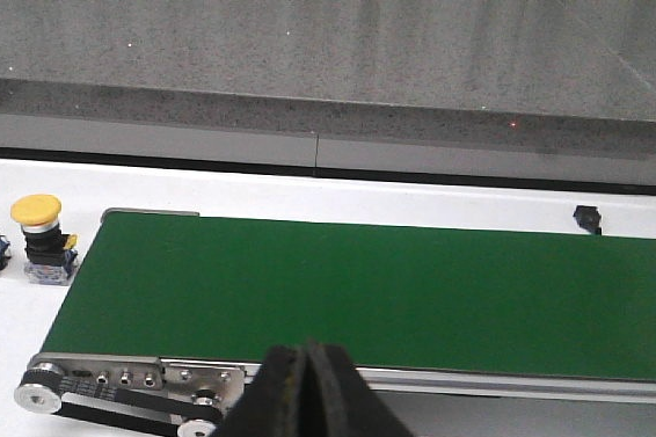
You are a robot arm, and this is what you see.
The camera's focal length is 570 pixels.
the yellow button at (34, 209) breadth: 37 millimetres
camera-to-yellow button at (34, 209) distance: 463 millimetres
